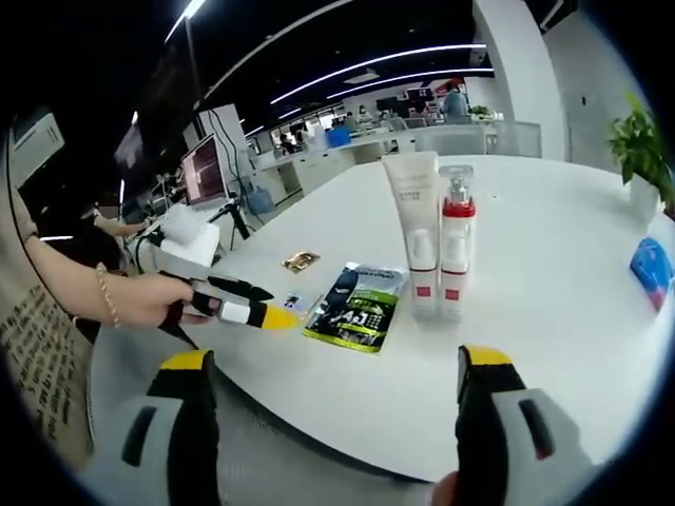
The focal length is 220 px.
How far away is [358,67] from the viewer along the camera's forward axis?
3633 millimetres

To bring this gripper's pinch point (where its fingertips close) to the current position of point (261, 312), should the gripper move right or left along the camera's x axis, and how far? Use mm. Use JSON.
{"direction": "left", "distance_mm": 94}

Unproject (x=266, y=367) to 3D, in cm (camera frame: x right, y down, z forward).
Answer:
(-9.2, 15.4, 25.7)

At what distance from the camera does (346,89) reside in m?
4.439

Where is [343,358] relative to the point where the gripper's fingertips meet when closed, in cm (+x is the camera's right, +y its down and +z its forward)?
(-0.2, 7.2, 11.6)

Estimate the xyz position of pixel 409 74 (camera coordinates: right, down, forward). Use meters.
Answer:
(1.753, -4.214, 3.760)

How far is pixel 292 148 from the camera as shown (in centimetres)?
398.2

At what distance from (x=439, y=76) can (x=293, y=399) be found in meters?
6.002

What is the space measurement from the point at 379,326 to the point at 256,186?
374.4cm

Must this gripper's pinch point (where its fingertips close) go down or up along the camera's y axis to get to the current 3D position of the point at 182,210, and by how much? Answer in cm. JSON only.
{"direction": "up", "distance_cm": 9.9}

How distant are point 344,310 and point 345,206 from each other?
430 mm

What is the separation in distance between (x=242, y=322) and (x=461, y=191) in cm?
27.3

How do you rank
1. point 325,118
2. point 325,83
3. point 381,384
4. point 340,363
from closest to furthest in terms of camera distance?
point 381,384
point 340,363
point 325,83
point 325,118

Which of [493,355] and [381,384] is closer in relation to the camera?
[493,355]

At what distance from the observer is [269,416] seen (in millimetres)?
205

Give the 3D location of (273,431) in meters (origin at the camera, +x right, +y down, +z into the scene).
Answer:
(-0.072, 0.209, 0.188)

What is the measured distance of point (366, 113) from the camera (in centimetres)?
471.6

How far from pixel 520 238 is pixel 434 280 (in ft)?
0.855

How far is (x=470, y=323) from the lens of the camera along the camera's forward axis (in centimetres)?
22.3

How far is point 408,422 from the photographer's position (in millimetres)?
155

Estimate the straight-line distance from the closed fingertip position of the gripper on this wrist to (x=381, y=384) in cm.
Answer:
11.8

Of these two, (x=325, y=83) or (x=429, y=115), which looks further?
(x=325, y=83)

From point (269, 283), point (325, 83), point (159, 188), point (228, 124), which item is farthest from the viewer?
point (325, 83)

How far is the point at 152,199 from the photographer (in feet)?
3.899

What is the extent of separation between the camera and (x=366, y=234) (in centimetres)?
48.5

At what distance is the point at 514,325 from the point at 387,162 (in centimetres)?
24.5

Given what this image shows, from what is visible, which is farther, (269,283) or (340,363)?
(269,283)
